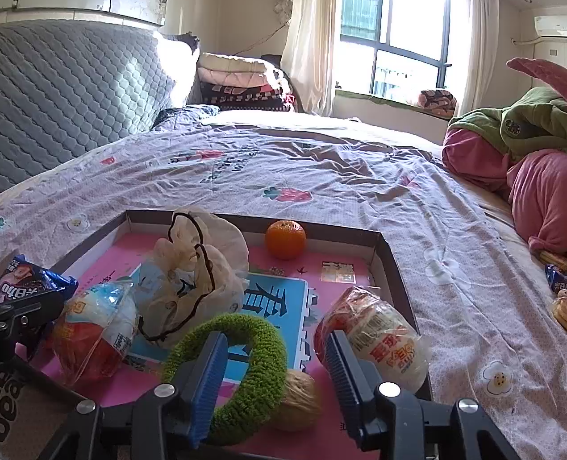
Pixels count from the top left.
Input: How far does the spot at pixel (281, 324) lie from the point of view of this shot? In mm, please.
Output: 192
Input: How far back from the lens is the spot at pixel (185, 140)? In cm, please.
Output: 70.5
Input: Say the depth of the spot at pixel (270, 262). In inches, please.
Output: 10.4
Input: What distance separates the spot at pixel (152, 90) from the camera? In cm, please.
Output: 111.2
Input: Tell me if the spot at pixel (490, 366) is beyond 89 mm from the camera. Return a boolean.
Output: true
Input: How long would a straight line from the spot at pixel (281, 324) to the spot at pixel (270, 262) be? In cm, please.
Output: 8.2
